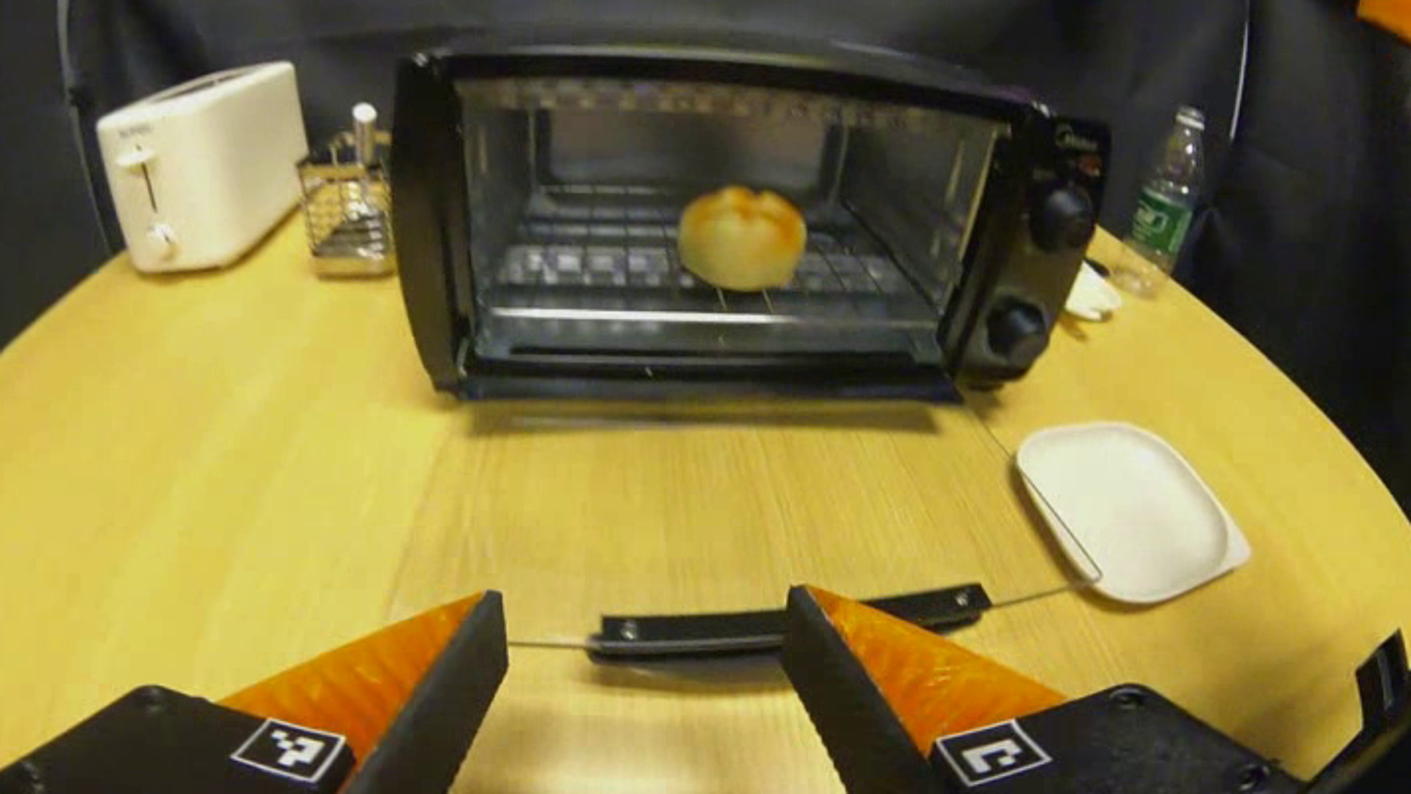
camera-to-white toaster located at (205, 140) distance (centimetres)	35
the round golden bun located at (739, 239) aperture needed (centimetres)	7
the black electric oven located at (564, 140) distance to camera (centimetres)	45
